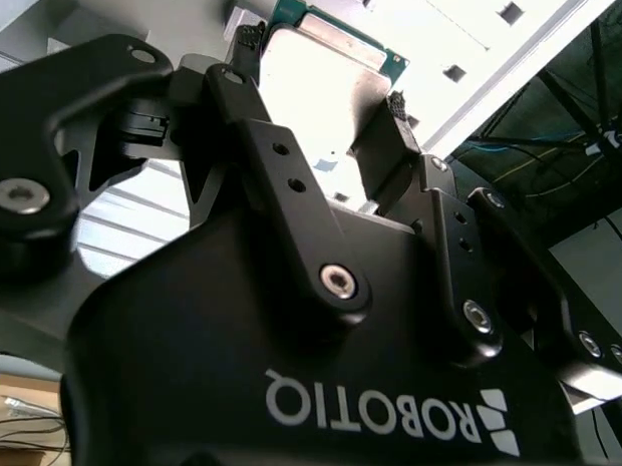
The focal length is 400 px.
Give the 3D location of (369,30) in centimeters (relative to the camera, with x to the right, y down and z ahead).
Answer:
(3.2, -10.9, 21.3)

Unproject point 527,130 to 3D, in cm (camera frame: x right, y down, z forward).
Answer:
(65.6, -31.1, 119.7)

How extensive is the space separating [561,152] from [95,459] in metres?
1.493

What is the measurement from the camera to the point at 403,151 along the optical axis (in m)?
0.137

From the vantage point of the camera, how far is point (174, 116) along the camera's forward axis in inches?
4.25

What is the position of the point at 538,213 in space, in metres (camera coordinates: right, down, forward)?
(0.837, -0.070, 1.454)

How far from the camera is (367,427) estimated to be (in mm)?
63

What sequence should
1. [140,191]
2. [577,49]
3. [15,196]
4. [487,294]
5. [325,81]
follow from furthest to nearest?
[577,49], [140,191], [325,81], [487,294], [15,196]

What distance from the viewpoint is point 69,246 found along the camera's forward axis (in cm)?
6.7

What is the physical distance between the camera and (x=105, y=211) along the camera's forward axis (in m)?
0.319

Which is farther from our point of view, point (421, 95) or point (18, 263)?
point (421, 95)

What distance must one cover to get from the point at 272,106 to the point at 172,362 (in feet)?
0.360

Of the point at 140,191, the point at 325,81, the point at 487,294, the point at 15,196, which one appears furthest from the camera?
the point at 140,191

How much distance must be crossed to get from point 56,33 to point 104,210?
0.142 m

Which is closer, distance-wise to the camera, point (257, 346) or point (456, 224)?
point (257, 346)

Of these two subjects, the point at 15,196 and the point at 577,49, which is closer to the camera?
the point at 15,196

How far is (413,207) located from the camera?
0.118 metres

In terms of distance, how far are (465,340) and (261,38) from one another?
11.9 cm

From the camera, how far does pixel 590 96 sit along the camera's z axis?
1.109 metres

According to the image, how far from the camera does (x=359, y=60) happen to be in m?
0.146

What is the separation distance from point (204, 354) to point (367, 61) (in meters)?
0.125

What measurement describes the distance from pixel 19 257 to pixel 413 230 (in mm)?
87

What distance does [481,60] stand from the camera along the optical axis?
0.223m
